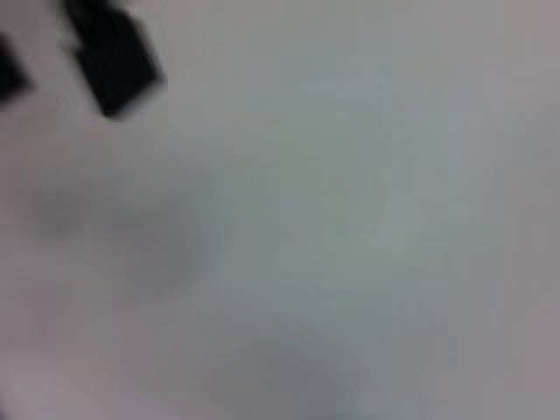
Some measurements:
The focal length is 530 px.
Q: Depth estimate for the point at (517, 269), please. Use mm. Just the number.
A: 215
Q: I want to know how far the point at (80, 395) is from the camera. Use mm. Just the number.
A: 220
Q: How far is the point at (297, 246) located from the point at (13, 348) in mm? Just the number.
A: 124
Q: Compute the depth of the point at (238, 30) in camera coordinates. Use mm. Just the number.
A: 215
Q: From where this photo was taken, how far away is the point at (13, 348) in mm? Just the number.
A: 221
